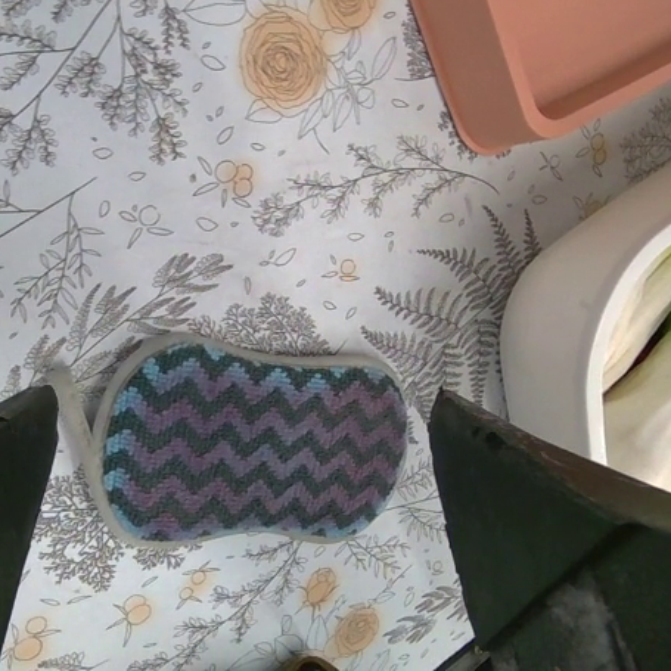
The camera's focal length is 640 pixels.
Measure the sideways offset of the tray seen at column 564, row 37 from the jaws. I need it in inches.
Just about 5.9 inches right.
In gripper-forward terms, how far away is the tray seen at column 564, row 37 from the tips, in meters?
About 0.210 meters, forward only.
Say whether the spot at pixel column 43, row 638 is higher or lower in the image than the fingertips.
In the image, the spot at pixel column 43, row 638 appears lower than the fingertips.
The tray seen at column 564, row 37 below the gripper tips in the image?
No.
